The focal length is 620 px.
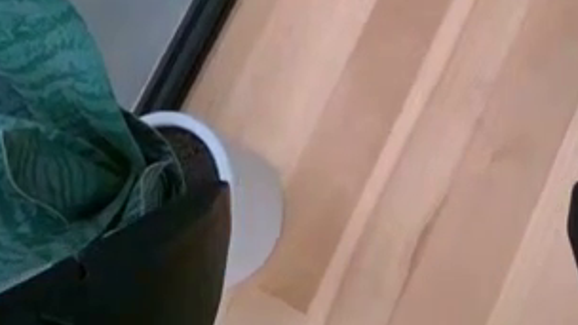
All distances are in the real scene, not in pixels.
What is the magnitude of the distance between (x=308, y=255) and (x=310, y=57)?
0.428 feet

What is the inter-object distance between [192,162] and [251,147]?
7.5cm

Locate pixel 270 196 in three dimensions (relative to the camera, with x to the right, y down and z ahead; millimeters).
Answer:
(-10, 20, 379)

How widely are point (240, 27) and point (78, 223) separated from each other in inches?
8.57

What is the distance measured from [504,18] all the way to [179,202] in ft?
1.07

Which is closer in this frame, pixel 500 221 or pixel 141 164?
pixel 141 164

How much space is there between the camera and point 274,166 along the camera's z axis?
1.327 ft

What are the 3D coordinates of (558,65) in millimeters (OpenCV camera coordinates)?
(160, -57, 353)

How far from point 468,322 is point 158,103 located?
0.24 m

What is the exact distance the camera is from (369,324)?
0.36 metres

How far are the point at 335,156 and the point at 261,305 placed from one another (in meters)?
0.10

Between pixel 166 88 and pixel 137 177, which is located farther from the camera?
pixel 166 88

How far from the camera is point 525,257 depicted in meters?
0.34

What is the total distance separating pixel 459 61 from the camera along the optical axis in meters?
0.38

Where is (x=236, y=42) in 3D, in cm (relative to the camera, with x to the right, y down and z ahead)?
(-3.7, -8.6, 43.7)

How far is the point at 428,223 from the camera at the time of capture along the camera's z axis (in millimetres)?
361

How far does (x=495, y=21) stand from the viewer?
372 mm

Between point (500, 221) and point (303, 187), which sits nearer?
point (500, 221)

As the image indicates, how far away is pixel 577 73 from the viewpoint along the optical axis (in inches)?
13.70

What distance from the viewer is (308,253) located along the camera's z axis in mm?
383

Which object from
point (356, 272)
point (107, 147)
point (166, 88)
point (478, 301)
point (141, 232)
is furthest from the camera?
point (166, 88)

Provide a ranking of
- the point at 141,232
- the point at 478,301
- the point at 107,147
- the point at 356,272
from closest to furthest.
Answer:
the point at 141,232, the point at 107,147, the point at 478,301, the point at 356,272

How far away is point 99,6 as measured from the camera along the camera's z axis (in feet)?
5.44
